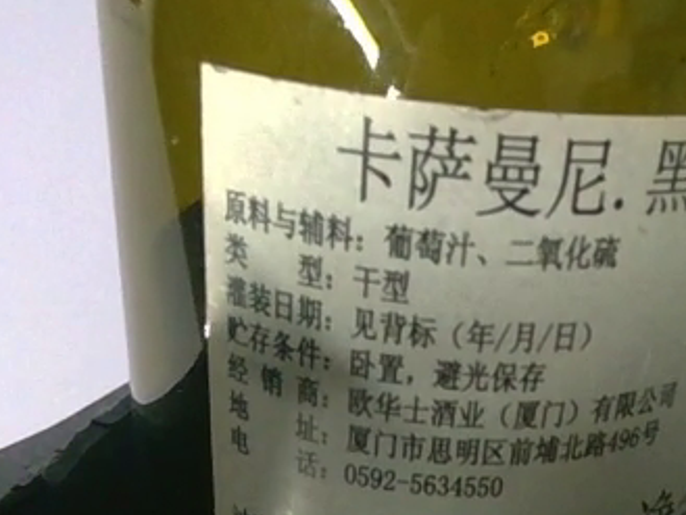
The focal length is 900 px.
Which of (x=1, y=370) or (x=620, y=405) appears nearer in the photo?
(x=620, y=405)

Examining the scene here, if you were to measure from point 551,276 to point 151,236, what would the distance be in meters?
0.036

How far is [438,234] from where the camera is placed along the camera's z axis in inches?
2.66

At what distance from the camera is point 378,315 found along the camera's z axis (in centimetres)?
7.1

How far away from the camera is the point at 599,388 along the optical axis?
2.86 inches

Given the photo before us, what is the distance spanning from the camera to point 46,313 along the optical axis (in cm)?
59.2

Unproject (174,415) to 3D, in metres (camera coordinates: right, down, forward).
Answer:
(-0.016, 0.015, 0.091)

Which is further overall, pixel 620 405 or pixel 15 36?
pixel 15 36

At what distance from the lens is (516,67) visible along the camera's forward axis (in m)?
0.064

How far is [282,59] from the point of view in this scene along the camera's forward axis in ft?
0.223

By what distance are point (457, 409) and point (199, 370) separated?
0.078 feet

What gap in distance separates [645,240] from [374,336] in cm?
2.3

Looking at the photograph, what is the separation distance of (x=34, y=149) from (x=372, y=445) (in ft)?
1.963

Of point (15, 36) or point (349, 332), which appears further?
point (15, 36)

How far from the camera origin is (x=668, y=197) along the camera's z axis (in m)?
0.067

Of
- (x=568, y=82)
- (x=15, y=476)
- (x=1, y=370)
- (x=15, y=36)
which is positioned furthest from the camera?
(x=15, y=36)

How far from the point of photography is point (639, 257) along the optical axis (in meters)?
0.069

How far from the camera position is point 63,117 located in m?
0.642

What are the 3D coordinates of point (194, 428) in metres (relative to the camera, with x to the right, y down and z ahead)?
(-0.013, 0.016, 0.087)

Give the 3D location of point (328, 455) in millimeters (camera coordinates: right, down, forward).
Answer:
(-1, 17, 77)

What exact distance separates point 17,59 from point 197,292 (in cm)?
62.8

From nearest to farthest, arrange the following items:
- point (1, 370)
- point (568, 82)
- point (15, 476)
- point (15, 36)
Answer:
point (568, 82)
point (15, 476)
point (1, 370)
point (15, 36)
